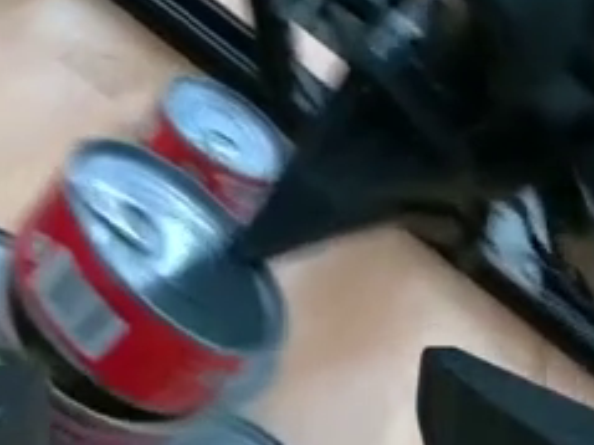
Of the two, the spot at pixel <391, 416> and the spot at pixel <202, 28>, the one nearest the camera is the spot at pixel <391, 416>.
Relative to the camera, the spot at pixel <11, 125> sits at a depth of 41.9 centimeters.
Of the spot at pixel <6, 85> and the spot at pixel <525, 83>, the one in front from the camera's view is the spot at pixel <525, 83>.
The distance between the camera and the spot at pixel <299, 93> comes out to 58.6 centimeters.
Going straight from the spot at pixel <202, 28> to the spot at pixel <391, 416> covers 31.4 centimeters.
The distance separating the spot at pixel <6, 85> and the spot at pixel <11, 125> is roughly 3.6 centimeters.
